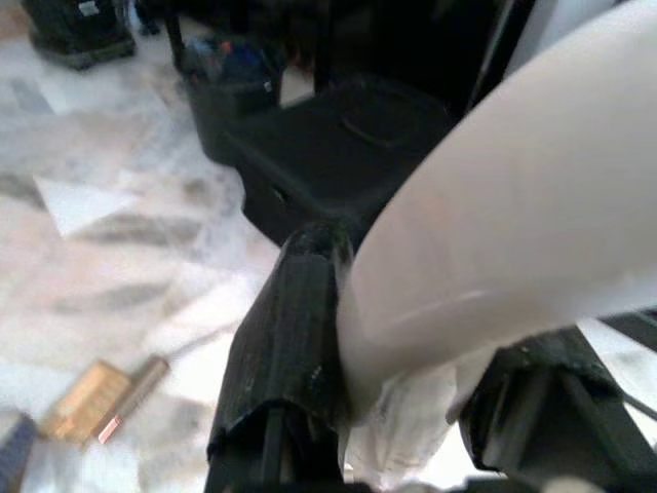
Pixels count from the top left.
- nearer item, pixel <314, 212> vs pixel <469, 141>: pixel <469, 141>
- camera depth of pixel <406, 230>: 3.5 in
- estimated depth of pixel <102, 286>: 35.5 in
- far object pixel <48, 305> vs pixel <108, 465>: pixel <48, 305>
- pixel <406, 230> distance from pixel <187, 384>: 31.5 in
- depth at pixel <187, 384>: 30.9 in
